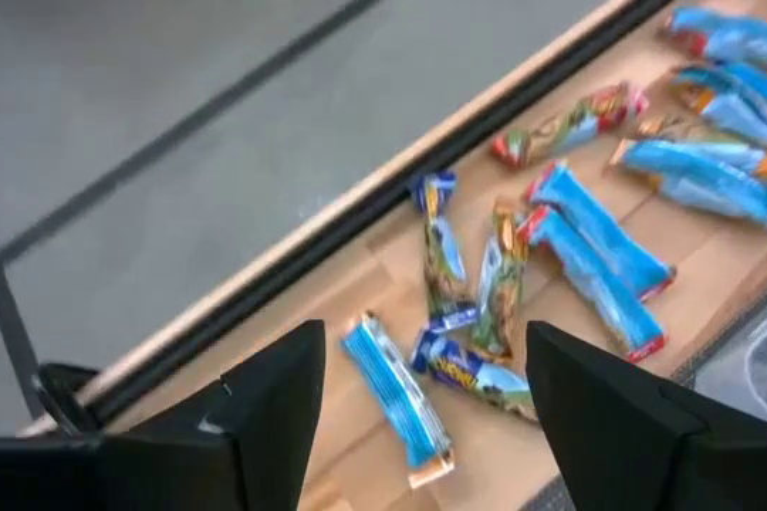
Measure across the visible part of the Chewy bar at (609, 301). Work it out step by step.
True size ~ 13.2 cm
Edges: (532, 212), (653, 352)
Apparent size = sqrt((653 - 532)**2 + (352 - 212)**2) = 185 px
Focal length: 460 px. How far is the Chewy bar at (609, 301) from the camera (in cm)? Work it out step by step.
Distance = focal length * true size / apparent size = 460 * 13.2 / 185 = 32.8 cm
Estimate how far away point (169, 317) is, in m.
1.35
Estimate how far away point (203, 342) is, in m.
0.39
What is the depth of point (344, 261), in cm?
39.7
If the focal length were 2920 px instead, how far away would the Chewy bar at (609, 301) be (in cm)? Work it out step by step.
Distance = focal length * true size / apparent size = 2920 * 13.2 / 185 = 208.3 cm
